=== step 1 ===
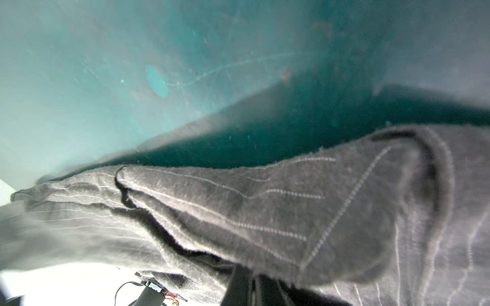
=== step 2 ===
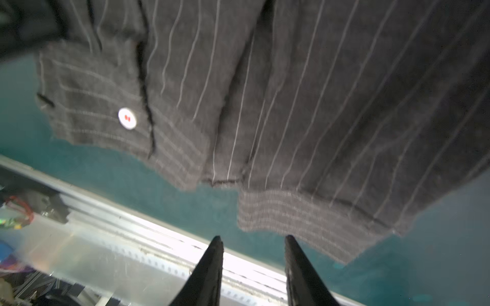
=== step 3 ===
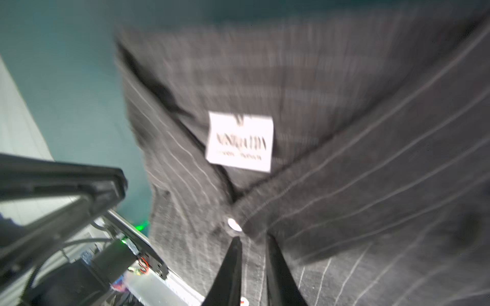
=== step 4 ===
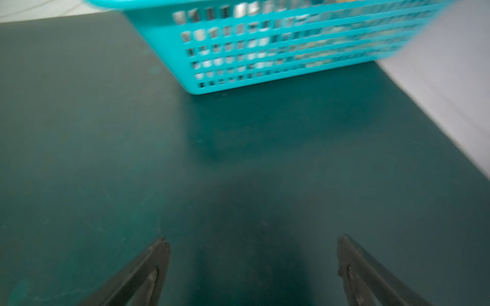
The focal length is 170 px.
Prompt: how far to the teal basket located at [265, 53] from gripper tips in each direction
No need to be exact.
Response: Right: 0.02 m, then up: 0.09 m, then forward: 0.14 m.

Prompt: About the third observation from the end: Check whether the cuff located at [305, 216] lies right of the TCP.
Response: Yes.

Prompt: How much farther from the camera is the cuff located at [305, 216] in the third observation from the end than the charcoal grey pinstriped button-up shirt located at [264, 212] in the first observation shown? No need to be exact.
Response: 0.04 m.

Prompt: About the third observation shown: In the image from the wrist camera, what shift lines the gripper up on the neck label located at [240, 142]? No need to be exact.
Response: Left: 0.00 m, then up: 0.06 m.

